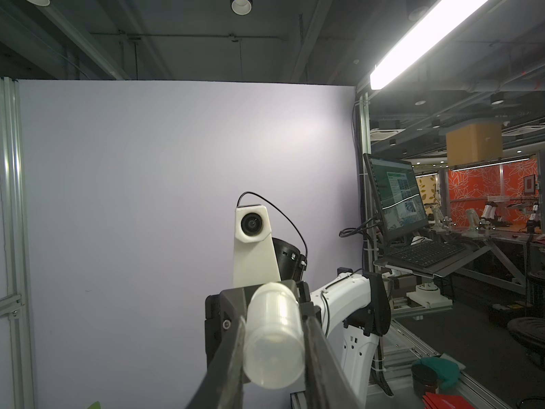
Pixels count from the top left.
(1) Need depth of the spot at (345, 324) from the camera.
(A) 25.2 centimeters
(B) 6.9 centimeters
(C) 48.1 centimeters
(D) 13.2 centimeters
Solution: C
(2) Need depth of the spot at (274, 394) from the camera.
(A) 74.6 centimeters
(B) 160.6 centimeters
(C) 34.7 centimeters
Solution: A
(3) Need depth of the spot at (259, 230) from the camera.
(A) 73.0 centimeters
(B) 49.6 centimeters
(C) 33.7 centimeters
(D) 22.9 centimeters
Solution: D
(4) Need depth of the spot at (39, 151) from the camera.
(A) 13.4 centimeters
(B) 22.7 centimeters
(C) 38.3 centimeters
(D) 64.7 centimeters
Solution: D
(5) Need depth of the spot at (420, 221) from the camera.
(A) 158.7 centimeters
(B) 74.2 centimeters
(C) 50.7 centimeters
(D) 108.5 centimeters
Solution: B
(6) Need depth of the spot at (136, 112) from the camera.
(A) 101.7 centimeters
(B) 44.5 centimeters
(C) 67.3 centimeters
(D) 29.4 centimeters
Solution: C
